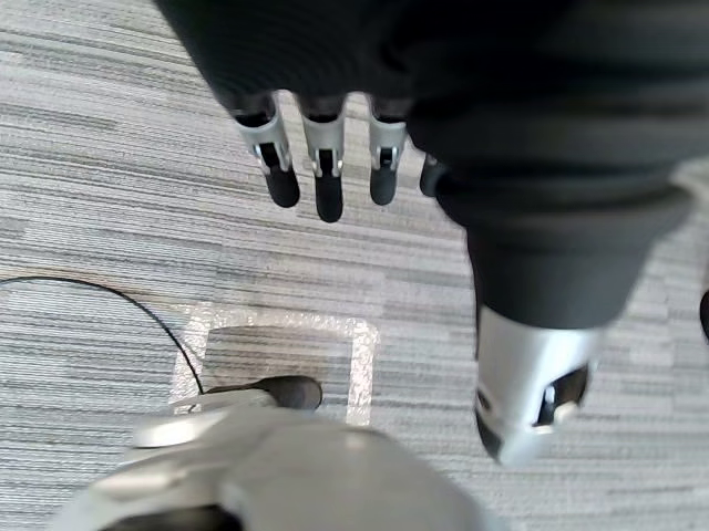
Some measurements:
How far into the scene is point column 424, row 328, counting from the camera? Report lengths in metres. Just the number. 0.622
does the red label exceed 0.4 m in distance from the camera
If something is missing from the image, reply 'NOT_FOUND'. NOT_FOUND
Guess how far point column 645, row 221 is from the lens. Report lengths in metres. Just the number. 0.046
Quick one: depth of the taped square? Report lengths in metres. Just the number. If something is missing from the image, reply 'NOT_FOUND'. 0.586
